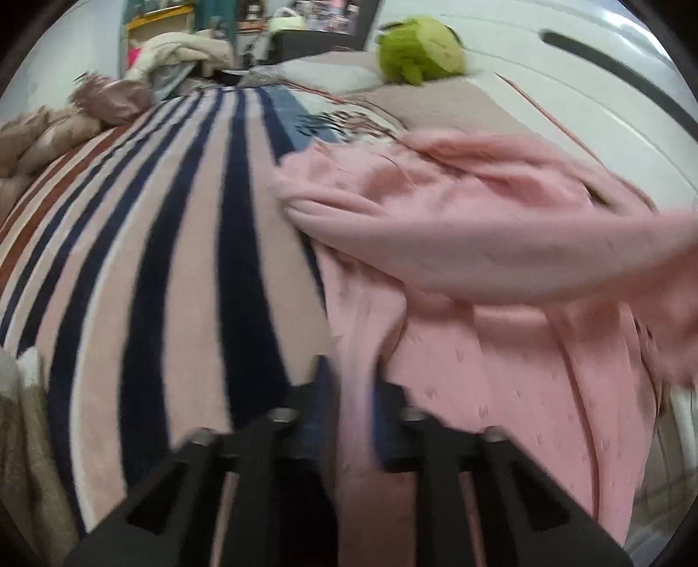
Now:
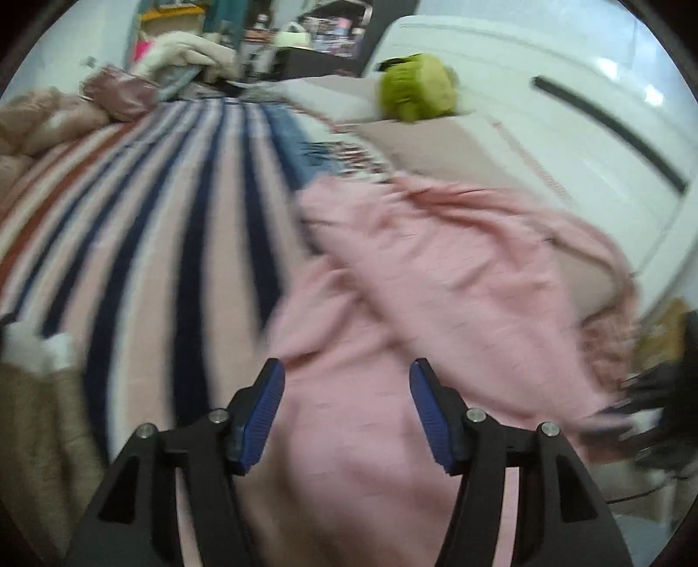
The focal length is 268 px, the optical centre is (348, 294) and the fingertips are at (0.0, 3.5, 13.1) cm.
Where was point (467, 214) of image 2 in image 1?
[489, 168]
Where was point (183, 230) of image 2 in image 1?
[160, 220]
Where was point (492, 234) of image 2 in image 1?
[521, 191]
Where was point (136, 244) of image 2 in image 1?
[110, 243]
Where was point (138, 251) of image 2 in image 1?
[110, 249]
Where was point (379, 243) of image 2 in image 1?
[384, 212]
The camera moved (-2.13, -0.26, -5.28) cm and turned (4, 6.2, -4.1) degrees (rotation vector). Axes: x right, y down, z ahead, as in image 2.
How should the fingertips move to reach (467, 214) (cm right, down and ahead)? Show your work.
In image 1: (489, 168)
Lens distortion: too large to triangulate
Depth ≈ 30.5 cm
Right of the camera ≈ 15.0 cm
Down from the camera ≈ -10.1 cm
Offset = (right, down, depth) - fingertips = (15.0, -10.1, 30.5) - (0.0, 3.5, 13.1) = (15.0, -13.6, 17.4) cm
Would closing now pinch that exact spot? no
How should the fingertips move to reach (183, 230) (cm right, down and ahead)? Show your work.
In image 1: (160, 220)
Lens distortion: too large to triangulate
Depth ≈ 23.0 cm
Right of the camera ≈ -16.8 cm
Down from the camera ≈ -6.5 cm
Offset = (right, down, depth) - fingertips = (-16.8, -6.5, 23.0) - (0.0, 3.5, 13.1) = (-16.8, -10.0, 9.9) cm
Would closing now pinch that exact spot? no
